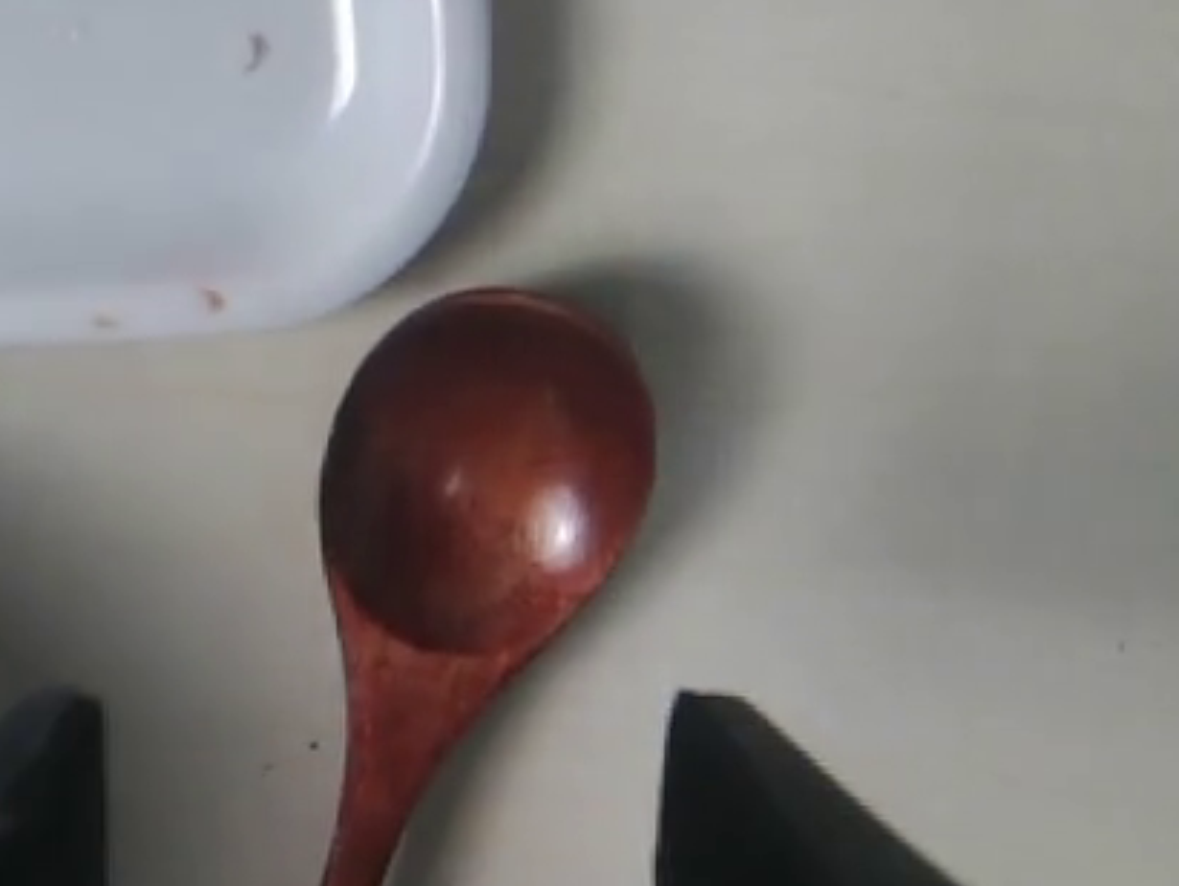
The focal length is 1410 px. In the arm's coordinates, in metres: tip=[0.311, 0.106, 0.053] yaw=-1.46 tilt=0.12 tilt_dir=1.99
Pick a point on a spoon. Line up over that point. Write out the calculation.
Spoon: pixel (493, 438)
Where the gripper would land: (435, 530)
Gap right in the image ≈ 0.006 m
Gap up in the image ≈ 0.011 m
Image right, in the arm's axes = (cos(yaw), sin(yaw)) = (cos(-1.46), sin(-1.46)) = (0.111, -0.994)
Image up, in the arm's axes = (-sin(yaw), cos(yaw)) = (0.994, 0.111)
Move = gap right × image right + gap up × image up = 0.006 × (0.111, -0.994) + 0.011 × (0.994, 0.111) = (0.012, -0.005) m
New position = tip + move = (0.311, 0.106) + (0.012, -0.005) = (0.323, 0.101) m
Length of the move = √(0.012² + (-0.005)²) = 0.013 m
Lined up before the move (within 0.02 m)? 0.013 < 0.02, so yes
